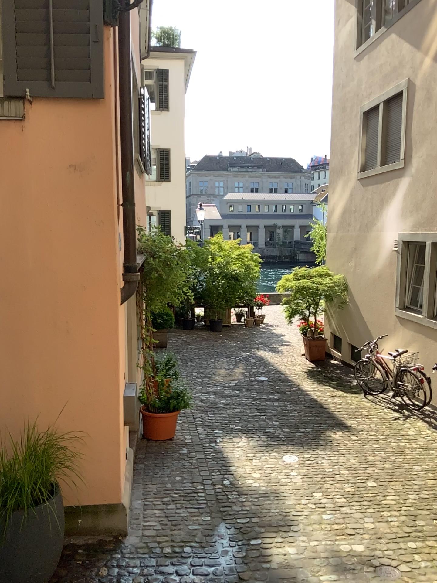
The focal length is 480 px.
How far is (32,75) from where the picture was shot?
3600 millimetres

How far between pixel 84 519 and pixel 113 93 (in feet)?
11.4

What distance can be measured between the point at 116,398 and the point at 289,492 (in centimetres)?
204

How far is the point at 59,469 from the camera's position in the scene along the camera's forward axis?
396 cm

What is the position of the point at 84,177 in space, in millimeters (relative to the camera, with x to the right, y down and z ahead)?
(-1044, -866, 3730)

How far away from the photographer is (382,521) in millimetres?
4320

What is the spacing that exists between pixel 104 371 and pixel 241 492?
6.41ft

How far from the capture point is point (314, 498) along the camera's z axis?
4.66 meters

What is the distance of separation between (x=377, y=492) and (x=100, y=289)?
11.1ft

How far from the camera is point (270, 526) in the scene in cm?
423

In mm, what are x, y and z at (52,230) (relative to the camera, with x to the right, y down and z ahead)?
(-1302, -465, 3762)

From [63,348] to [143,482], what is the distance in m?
1.86

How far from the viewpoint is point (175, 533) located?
4102 millimetres

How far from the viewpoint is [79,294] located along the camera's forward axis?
12.6 feet

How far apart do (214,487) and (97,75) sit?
3895 millimetres

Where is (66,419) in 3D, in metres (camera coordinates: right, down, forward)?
(-1.25, 1.05, 3.94)

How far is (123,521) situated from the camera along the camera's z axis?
4.09 m

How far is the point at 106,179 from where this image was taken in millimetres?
3754
